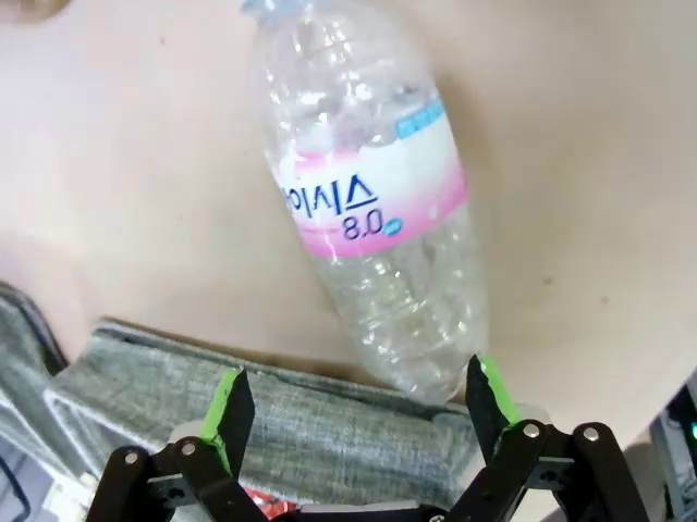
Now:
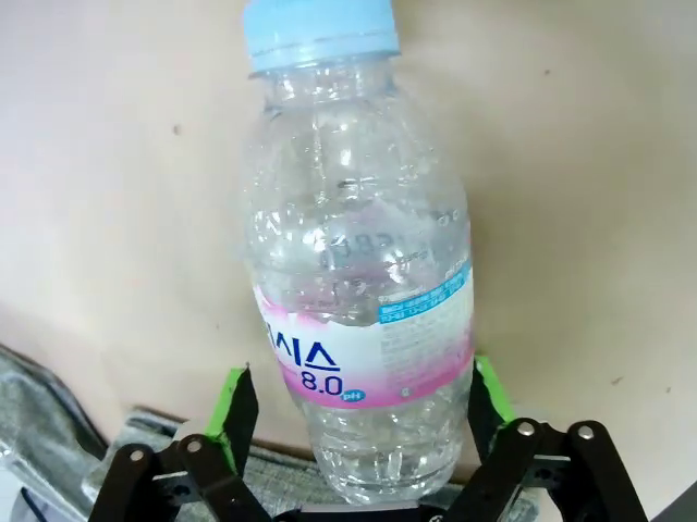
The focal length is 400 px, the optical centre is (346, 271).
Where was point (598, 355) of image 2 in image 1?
[524, 250]
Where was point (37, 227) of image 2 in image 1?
[29, 139]
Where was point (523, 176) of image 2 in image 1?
[442, 74]
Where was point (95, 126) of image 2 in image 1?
[95, 40]
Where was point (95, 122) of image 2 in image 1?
[95, 37]
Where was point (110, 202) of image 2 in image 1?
[99, 106]
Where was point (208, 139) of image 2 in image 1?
[189, 46]
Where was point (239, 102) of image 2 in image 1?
[217, 16]
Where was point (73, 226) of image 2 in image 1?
[63, 133]
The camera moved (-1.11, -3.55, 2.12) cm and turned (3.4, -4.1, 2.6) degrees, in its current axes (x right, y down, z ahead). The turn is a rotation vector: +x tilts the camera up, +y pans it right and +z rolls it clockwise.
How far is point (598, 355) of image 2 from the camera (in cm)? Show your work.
Match in image 1: (524, 250)
Lens distortion: too large to triangulate
Depth by eye ≈ 13.0 cm
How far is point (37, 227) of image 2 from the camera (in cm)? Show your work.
Match in image 1: (29, 139)
Lens distortion: too large to triangulate
Depth by eye ≈ 16.8 cm
